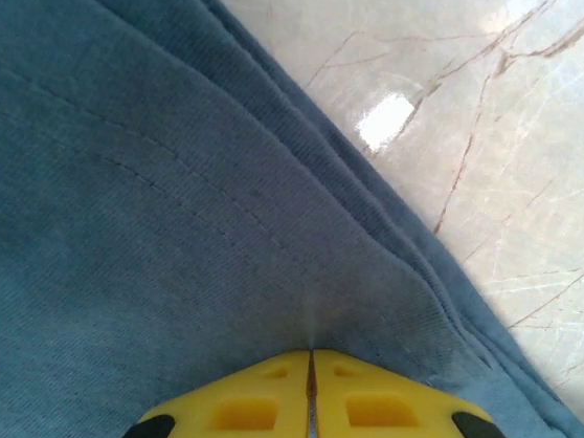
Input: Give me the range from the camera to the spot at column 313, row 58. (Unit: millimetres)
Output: 62
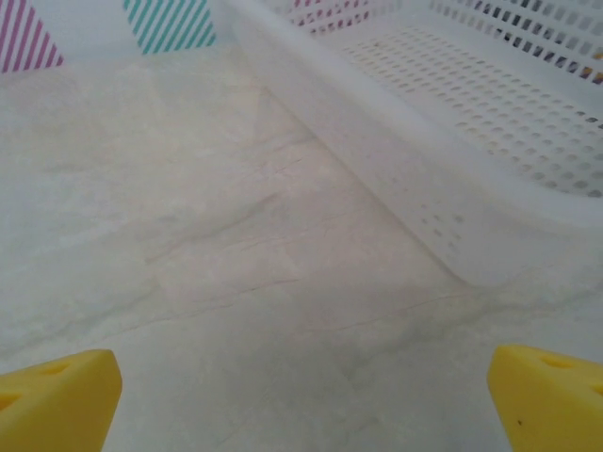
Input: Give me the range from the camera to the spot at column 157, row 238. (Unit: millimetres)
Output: 240
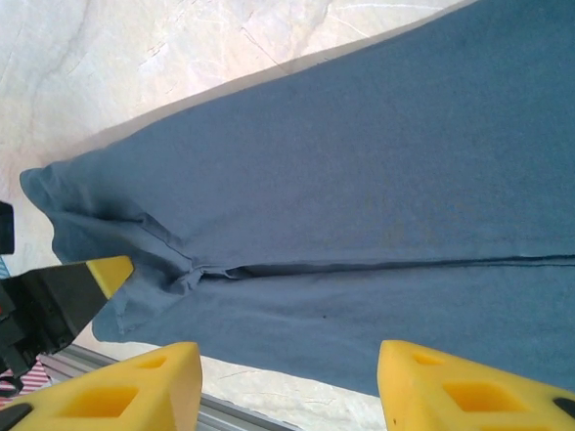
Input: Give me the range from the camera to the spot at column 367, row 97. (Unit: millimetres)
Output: 203
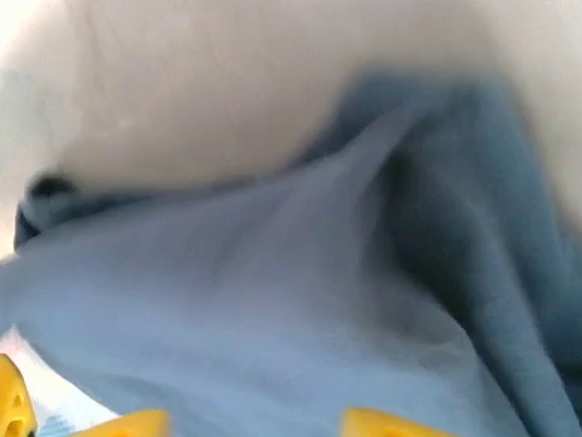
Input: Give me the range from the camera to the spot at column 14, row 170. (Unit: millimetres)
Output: 252
